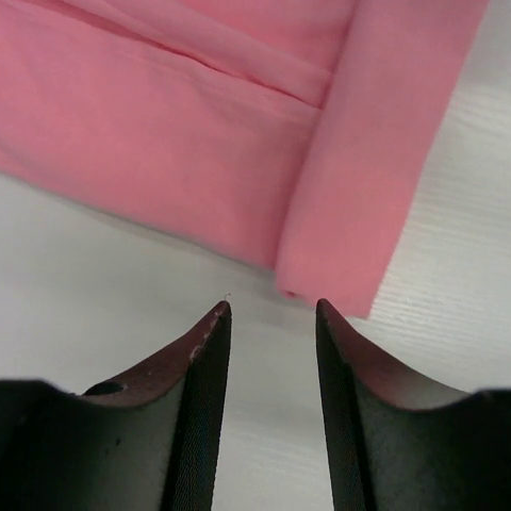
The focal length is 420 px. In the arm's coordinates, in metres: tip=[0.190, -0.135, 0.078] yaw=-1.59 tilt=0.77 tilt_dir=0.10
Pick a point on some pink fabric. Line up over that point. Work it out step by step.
Pink fabric: pixel (262, 130)
Where the gripper would land: (283, 282)
Offset right in the picture ≈ -0.012 m
Offset up in the picture ≈ 0.074 m
Picture right, in the arm's axes = (cos(yaw), sin(yaw)) = (cos(-1.59), sin(-1.59)) = (-0.019, -1.000)
Picture up, in the arm's axes = (-sin(yaw), cos(yaw)) = (1.000, -0.019)
Move = offset right × picture right + offset up × picture up = -0.012 × (-0.019, -1.000) + 0.074 × (1.000, -0.019) = (0.074, 0.011) m
Goal = tip + move = (0.190, -0.135) + (0.074, 0.011) = (0.264, -0.124) m
Distance to move = √(0.074² + 0.011²) = 0.075 m
Lined up before moving (within 0.02 m)? 0.075 ≥ 0.02, so no
